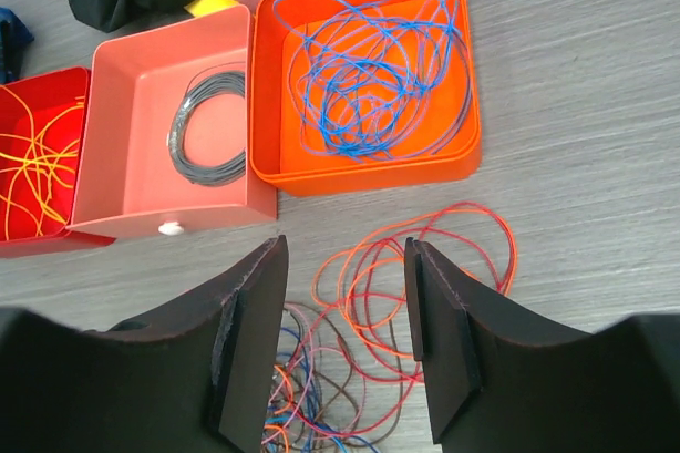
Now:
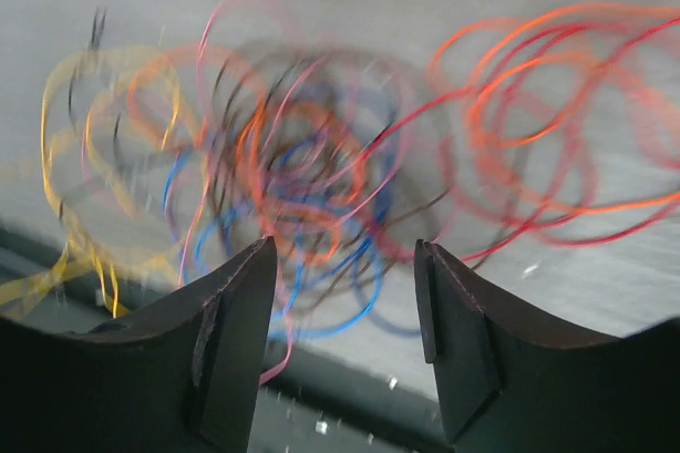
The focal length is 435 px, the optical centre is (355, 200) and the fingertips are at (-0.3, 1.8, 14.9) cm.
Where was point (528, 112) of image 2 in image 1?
[382, 301]
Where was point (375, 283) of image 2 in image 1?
out of view
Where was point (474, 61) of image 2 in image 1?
[336, 281]
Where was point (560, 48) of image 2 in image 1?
[384, 253]
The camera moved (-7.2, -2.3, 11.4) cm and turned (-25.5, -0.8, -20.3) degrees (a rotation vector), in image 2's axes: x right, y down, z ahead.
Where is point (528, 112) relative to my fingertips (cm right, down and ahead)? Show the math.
In image 1: (382, 301)
Lens distortion: small
With the camera's turn undone = (382, 301) rotated by (25.5, 0.8, 20.3) degrees = (386, 112)
Shift in x = 386 - 528 = -142 px
Pixels from centre = 386 - 355 = 31 px
Depth = (focal length * move right - pixels from centre * move ahead) / shift = (435 * (-7.2) - 31 * 11.4) / (-142) = (-3132 - 353.4) / (-142) = -3485.4 / (-142) = 24.5 cm
Right of the camera: about 9.9 cm
Down from the camera: about -5.0 cm
Offset = (right, down, depth) - fingertips = (9.9, -5.0, 24.5) - (-0.3, 1.8, 14.9) = (10.2, -6.8, 9.6) cm
Between the fingers? no
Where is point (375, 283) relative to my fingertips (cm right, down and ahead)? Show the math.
In image 1: out of view, so can't triangulate
Depth by eye: about 27.3 cm
Right of the camera = (x - centre x) * depth / focal length = (375 - 355) * 27.3 / 435 = 1.3 cm
Down from the camera = (y - centre y) * depth / focal length = (283 - 200) * 27.3 / 435 = 5.2 cm
Offset = (right, down, depth) - fingertips = (1.3, 5.2, 27.3) - (-0.3, 1.8, 14.9) = (1.6, 3.4, 12.4) cm
Between the fingers? no
